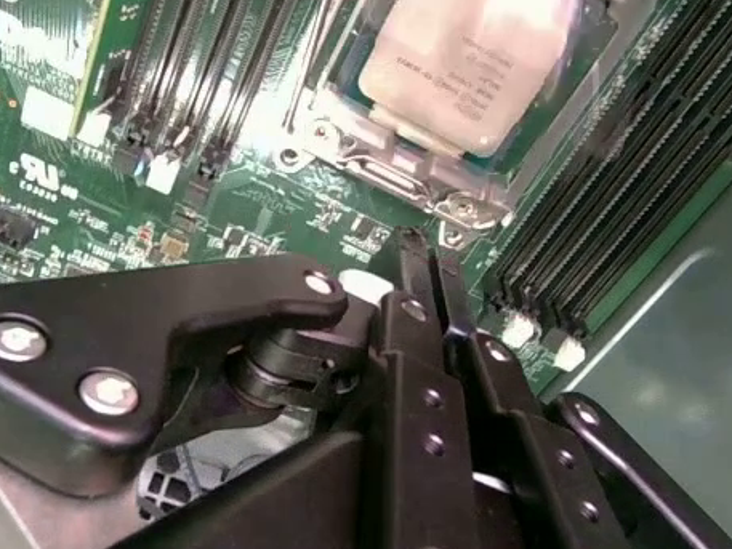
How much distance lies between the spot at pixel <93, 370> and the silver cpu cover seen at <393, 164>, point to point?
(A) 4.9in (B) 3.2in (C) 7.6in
A
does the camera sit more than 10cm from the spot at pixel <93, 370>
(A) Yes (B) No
B
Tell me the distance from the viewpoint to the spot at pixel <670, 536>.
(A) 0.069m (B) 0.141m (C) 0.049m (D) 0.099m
D
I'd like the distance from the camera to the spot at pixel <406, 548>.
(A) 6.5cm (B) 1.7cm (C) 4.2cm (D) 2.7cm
A
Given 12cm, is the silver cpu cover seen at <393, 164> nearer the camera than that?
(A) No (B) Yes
A
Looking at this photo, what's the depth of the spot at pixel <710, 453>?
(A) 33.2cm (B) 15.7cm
B
